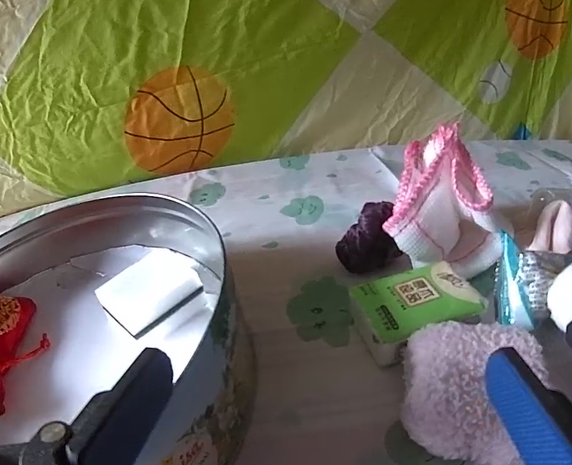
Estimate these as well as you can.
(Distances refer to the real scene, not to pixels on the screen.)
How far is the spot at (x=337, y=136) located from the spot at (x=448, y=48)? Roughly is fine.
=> 0.21 m
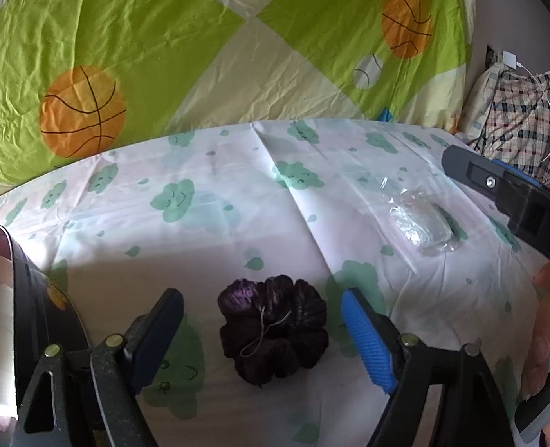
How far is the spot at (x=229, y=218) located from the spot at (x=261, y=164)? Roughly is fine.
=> 0.09 m
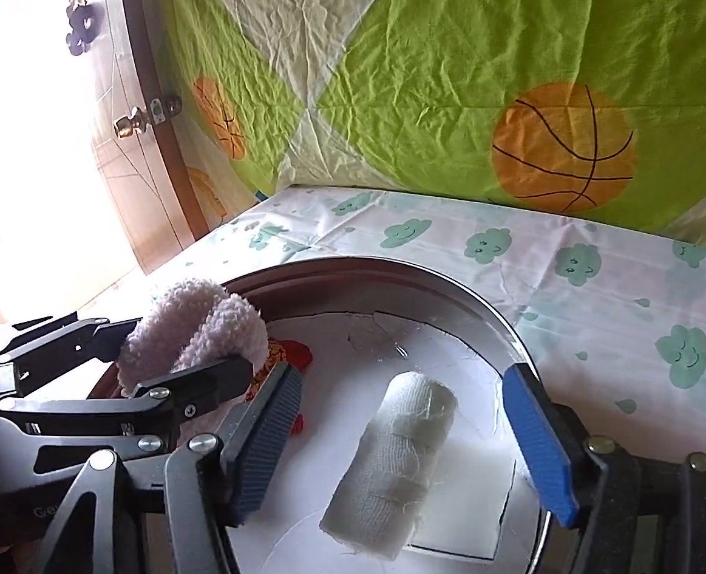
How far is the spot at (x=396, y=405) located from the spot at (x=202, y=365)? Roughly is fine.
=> 0.08 m
